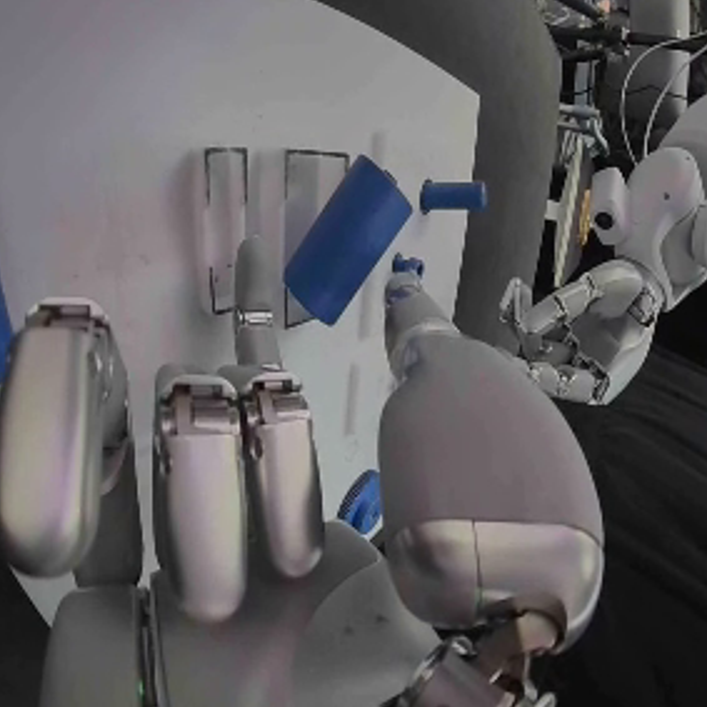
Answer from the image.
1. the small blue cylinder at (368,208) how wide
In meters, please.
Somewhere near 0.029 meters.
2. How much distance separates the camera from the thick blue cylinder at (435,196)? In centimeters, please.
21.9 centimeters.
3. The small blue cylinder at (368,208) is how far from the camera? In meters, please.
Roughly 0.134 meters.
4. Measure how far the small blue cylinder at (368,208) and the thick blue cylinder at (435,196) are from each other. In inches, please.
4.3 inches
